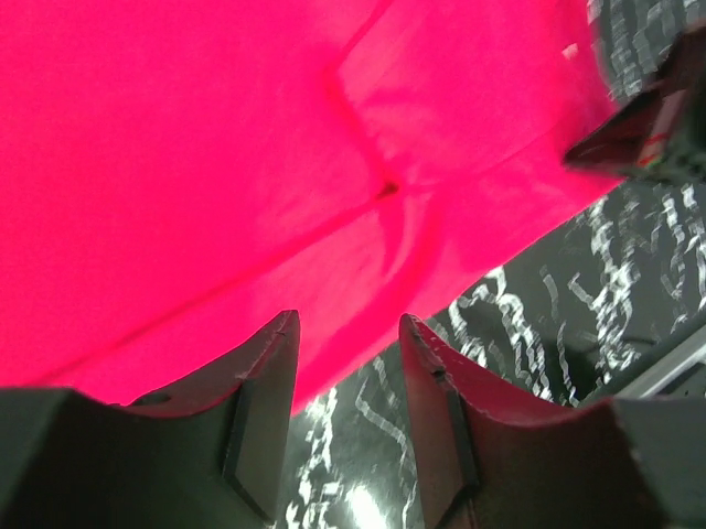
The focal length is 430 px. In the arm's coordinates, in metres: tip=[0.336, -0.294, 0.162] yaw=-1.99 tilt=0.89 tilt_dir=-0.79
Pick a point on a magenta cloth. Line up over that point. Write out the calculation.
Magenta cloth: at (218, 164)
Going straight down, the gripper lands at: (260, 285)
Offset right in the image ≈ -0.026 m
Offset up in the image ≈ 0.076 m
Image right, in the arm's axes = (cos(yaw), sin(yaw)) = (cos(-1.99), sin(-1.99)) = (-0.407, -0.913)
Image up, in the arm's axes = (-sin(yaw), cos(yaw)) = (0.913, -0.407)
Move = offset right * image right + offset up * image up = -0.026 * (-0.407, -0.913) + 0.076 * (0.913, -0.407) = (0.080, -0.007) m
Goal = tip + move = (0.336, -0.294) + (0.080, -0.007) = (0.416, -0.301) m
Length of the move = sqrt(0.080^2 + (-0.007)^2) = 0.080 m
Lined up before the move (within 0.02 m)? 0.080 >= 0.02, so no
